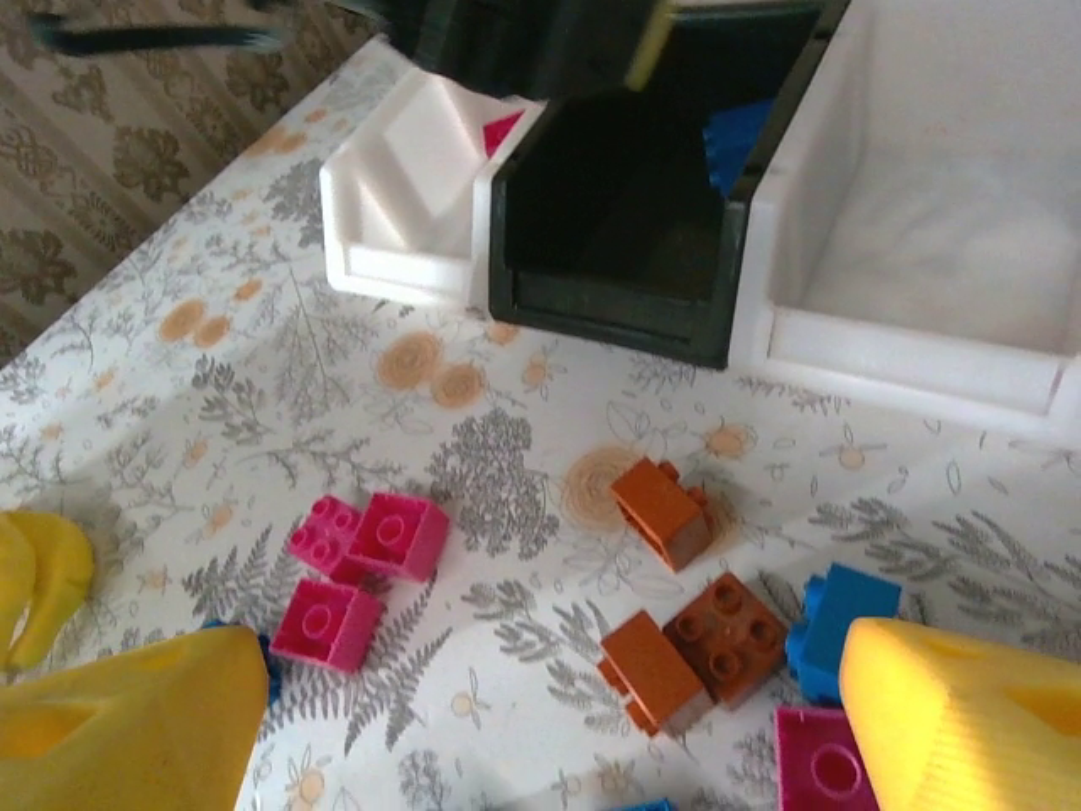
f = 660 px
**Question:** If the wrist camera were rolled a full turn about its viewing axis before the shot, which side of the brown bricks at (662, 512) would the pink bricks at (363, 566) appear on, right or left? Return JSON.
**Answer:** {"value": "left"}

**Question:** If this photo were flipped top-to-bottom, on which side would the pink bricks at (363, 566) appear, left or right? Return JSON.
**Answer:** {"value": "left"}

